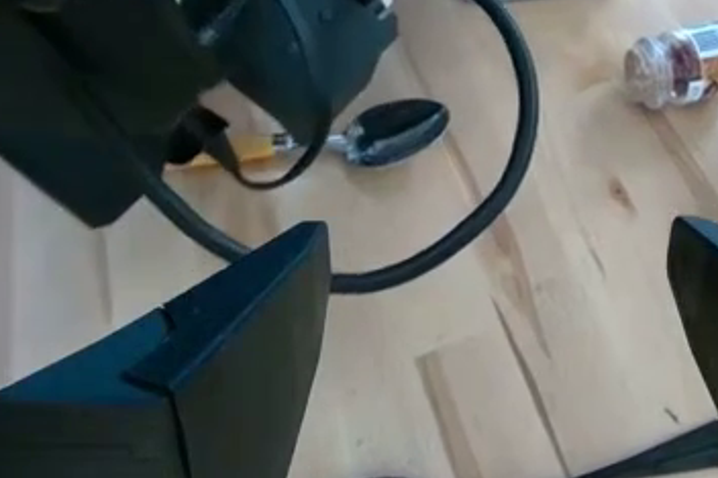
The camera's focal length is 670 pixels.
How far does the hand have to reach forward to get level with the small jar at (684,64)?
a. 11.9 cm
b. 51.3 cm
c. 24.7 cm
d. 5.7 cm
c
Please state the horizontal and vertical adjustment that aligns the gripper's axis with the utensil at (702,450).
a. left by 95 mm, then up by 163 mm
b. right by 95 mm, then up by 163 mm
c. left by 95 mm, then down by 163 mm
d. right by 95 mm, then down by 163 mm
d
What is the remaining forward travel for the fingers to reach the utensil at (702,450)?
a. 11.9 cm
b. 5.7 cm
a
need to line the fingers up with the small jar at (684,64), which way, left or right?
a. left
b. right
b
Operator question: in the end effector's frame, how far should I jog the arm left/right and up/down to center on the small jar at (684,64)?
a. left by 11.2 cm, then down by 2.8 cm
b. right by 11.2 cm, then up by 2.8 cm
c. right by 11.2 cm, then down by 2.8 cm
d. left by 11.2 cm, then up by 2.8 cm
c
